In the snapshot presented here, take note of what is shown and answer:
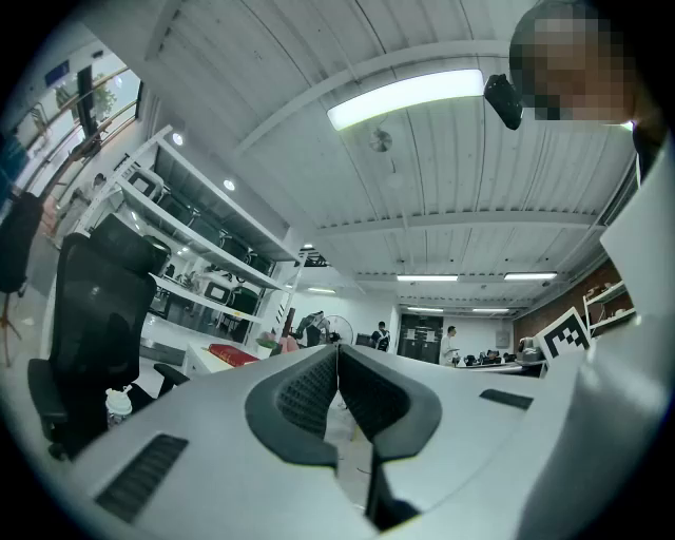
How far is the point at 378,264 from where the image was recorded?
3939 mm

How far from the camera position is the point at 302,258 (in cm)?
208.6

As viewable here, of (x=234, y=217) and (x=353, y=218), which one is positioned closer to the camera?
(x=234, y=217)

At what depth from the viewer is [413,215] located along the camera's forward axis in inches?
88.56

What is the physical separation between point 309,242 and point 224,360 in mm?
2691

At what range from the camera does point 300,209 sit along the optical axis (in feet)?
9.038

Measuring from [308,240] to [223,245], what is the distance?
1943 mm

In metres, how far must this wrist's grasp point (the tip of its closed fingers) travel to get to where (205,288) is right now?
1.588

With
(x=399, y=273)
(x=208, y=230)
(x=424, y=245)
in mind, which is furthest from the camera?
(x=399, y=273)

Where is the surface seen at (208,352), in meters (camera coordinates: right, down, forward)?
(-0.747, 0.503, 0.713)

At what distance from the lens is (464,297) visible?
4.615 m

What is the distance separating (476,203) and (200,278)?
10.953ft

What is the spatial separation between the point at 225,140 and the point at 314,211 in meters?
1.775

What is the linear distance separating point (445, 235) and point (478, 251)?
34.99 inches

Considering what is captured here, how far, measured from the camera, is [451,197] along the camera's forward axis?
178.7cm

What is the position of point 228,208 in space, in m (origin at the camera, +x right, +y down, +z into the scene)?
(-1.051, -0.566, 1.324)

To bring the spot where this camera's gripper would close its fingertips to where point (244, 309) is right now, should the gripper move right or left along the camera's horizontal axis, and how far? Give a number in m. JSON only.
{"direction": "left", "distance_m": 0.973}

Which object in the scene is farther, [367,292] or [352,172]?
[367,292]

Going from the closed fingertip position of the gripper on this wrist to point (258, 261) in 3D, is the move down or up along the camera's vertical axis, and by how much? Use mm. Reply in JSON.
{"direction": "up", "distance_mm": 115}

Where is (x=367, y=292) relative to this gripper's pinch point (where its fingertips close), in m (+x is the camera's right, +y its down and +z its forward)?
(1.101, 0.891, 5.546)

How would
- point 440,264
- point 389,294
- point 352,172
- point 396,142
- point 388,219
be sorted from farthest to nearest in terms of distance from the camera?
1. point 389,294
2. point 440,264
3. point 388,219
4. point 352,172
5. point 396,142

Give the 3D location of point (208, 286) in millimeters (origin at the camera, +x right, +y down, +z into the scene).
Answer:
(-1147, 177, 1195)

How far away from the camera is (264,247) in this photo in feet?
6.474

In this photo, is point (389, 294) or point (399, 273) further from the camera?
point (389, 294)

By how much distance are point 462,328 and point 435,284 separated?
300.2 centimetres

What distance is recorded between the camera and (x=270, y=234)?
1.661 m

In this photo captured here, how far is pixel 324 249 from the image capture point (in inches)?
138.36
